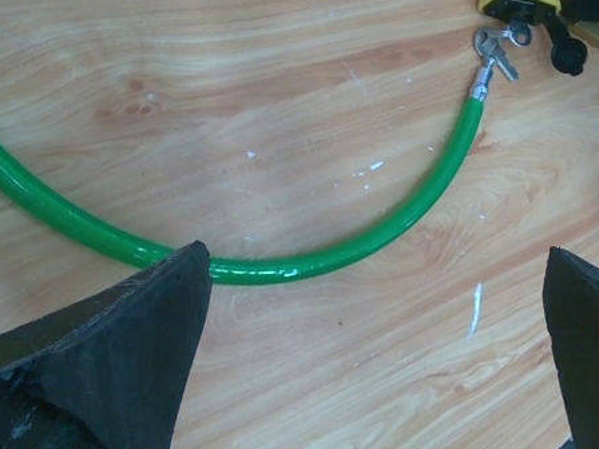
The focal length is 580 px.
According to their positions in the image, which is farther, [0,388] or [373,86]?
[373,86]

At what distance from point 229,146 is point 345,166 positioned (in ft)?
0.204

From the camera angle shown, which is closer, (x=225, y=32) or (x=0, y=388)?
(x=0, y=388)

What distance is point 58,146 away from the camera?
24.8 centimetres

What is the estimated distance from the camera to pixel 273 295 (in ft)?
0.930

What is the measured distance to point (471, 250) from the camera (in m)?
0.334

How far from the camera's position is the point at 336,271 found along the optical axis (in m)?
0.297

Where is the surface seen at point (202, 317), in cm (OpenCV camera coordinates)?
(-2.4, 2.3, 15.1)

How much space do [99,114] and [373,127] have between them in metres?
0.135

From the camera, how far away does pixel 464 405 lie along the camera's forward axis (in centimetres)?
32.9

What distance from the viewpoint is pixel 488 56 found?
338 millimetres

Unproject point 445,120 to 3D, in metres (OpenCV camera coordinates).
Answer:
(0.086, -0.061, 0.329)

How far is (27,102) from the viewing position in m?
0.243

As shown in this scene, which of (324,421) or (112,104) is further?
(324,421)

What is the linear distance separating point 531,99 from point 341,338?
0.655 ft

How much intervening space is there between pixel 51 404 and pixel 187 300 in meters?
0.055

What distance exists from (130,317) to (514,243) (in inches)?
11.43

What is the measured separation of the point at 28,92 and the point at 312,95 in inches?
4.92

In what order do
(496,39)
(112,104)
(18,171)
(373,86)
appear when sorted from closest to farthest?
(18,171), (112,104), (373,86), (496,39)

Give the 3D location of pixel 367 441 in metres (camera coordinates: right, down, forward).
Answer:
(0.036, 0.112, 0.302)

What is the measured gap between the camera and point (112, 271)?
0.255 metres

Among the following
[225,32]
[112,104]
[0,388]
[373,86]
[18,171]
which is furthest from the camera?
[373,86]

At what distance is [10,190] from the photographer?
0.233m
